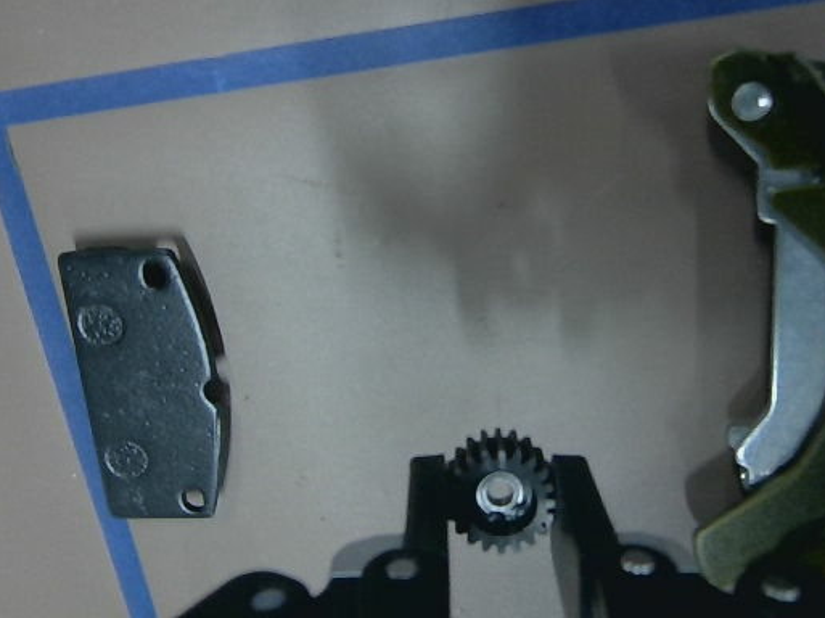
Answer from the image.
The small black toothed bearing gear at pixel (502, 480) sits 14.7 cm from the camera.
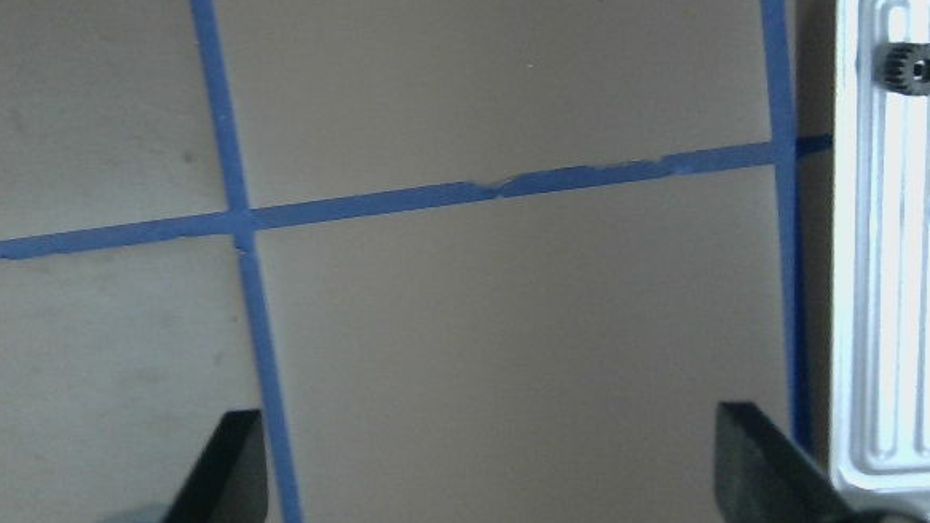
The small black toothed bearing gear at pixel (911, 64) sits 30.7 cm from the camera.
